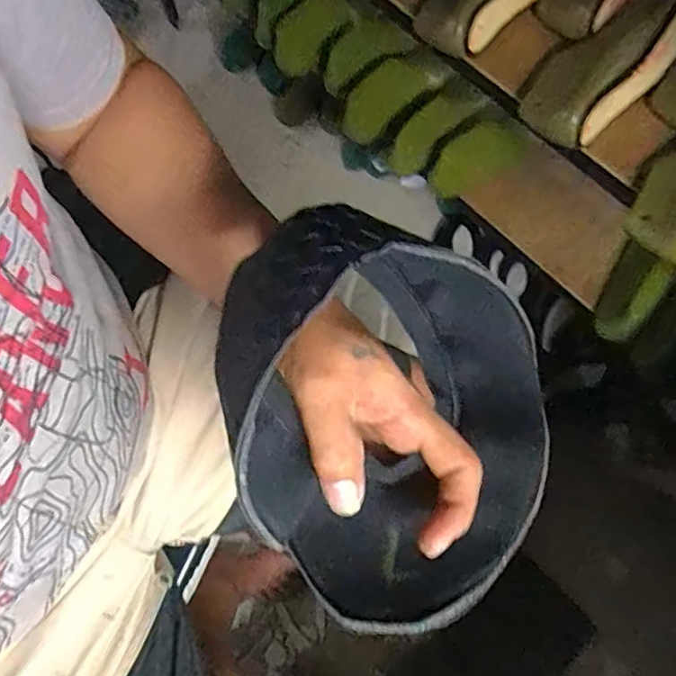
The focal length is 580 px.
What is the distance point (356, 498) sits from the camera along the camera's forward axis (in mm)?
266

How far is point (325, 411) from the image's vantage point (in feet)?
0.84

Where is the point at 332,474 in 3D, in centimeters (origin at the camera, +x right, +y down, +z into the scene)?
(-0.2, 6.2, 26.0)

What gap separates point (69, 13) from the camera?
0.31 meters

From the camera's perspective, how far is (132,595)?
42.9cm

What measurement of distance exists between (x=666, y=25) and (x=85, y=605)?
0.73 meters

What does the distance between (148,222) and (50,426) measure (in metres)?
0.14

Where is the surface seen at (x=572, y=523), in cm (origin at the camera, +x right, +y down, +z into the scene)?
(38.6, 30.4, 94.5)

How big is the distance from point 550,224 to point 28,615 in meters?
0.81

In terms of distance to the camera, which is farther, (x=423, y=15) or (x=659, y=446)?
(x=659, y=446)

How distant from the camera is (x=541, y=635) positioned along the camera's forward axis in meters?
0.86

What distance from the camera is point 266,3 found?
0.91m

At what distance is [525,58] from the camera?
26.34 inches

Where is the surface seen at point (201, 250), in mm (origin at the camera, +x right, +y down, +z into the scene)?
(-81, -52, 342)

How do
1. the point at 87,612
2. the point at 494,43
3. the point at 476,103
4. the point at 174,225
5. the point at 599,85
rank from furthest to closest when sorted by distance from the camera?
the point at 476,103
the point at 494,43
the point at 599,85
the point at 87,612
the point at 174,225

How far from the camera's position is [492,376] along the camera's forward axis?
30.3 cm

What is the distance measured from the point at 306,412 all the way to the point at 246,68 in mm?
1129

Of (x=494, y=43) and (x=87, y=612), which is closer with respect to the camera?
(x=87, y=612)

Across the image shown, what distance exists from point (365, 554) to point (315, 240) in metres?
0.15

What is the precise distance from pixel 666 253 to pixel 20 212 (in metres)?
0.54

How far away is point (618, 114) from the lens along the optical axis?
2.111 feet

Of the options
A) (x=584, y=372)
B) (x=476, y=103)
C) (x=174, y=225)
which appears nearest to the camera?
(x=174, y=225)

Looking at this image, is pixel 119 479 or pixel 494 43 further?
pixel 494 43
